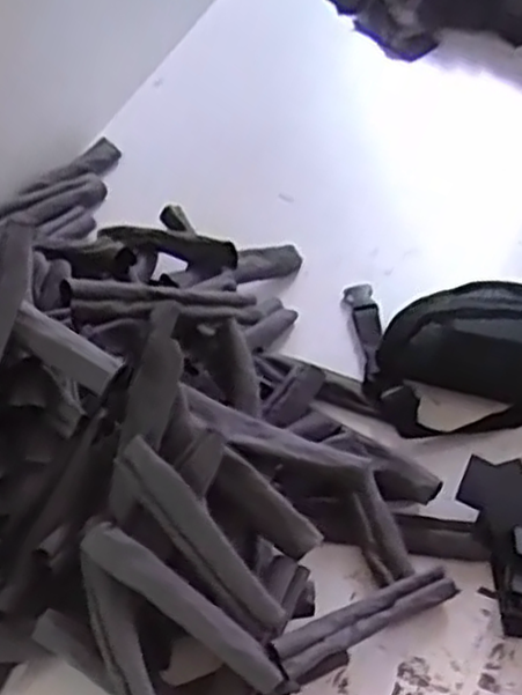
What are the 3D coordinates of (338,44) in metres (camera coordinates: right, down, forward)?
(0.106, -0.414, 1.326)

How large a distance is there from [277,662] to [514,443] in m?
0.36

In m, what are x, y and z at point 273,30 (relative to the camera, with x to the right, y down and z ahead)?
(0.013, -0.451, 1.375)

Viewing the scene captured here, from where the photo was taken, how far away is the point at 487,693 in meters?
0.66

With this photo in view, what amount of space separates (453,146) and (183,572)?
957mm

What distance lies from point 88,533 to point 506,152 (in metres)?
0.95

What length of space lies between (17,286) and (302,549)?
1.043ft

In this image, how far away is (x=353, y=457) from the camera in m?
0.75

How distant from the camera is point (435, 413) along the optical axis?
0.86 m

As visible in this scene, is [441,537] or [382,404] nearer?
[441,537]

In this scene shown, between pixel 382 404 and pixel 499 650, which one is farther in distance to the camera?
pixel 382 404

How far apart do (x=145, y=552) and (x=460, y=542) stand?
30.4cm

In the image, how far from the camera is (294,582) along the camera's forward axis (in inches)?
26.33

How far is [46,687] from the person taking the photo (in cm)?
62.1

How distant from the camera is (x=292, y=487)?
0.78 meters

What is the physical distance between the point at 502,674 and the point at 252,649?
0.23 meters

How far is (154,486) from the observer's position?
645 millimetres

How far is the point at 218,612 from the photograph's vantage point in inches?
24.32

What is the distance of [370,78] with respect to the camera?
4.391ft

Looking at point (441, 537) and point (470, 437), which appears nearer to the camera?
point (441, 537)

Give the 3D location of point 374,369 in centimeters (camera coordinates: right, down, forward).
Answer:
(11.6, 3.0, 87.1)
